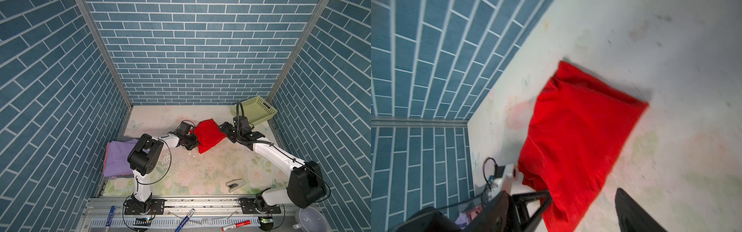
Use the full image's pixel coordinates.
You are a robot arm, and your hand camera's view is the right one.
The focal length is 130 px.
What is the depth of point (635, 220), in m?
0.07
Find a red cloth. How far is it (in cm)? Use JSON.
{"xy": [575, 130], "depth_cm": 25.8}
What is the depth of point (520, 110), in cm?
40.2
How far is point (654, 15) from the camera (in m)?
0.20
